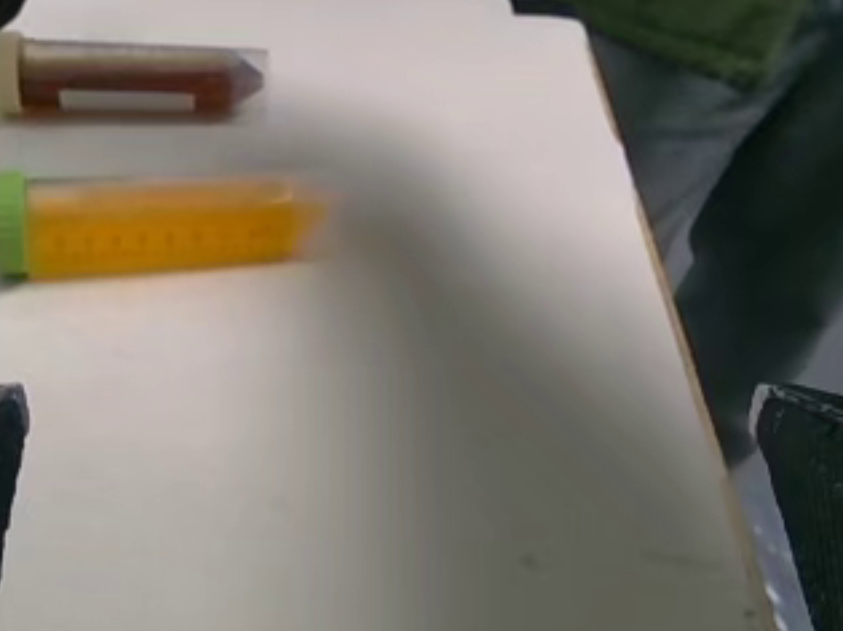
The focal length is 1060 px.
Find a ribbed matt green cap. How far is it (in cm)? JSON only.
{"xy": [9, 191], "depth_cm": 33.2}
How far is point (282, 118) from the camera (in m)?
0.46
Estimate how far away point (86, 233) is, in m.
0.34
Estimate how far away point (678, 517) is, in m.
0.27
